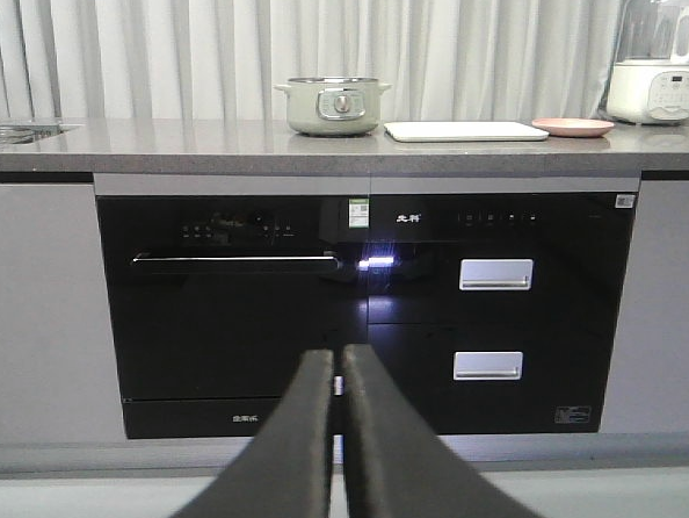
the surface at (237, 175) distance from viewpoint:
1.22 meters
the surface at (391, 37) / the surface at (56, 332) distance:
1.24 meters
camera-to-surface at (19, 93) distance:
1.75 meters
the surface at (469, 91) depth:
1.82 meters
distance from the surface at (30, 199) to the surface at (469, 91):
1.28 meters
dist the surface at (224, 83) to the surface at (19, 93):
0.63 meters
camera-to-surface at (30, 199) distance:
1.21 meters
